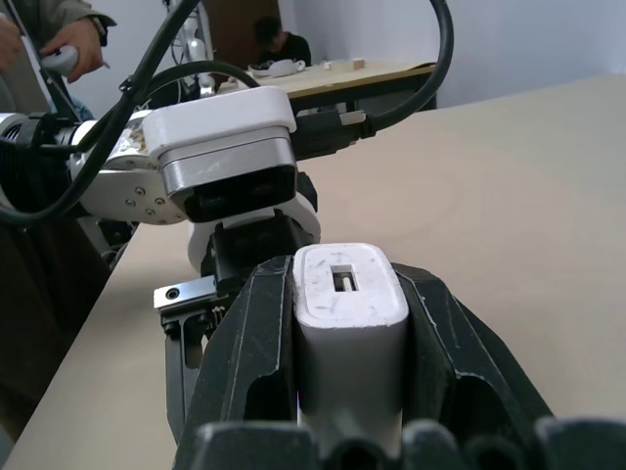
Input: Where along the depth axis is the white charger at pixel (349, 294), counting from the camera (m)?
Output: About 0.075 meters.
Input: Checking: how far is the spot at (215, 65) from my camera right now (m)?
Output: About 0.177 meters.
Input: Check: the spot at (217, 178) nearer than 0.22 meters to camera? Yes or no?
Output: Yes.
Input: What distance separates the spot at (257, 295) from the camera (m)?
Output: About 0.071 meters.
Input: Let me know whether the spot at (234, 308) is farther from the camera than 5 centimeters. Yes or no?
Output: Yes.
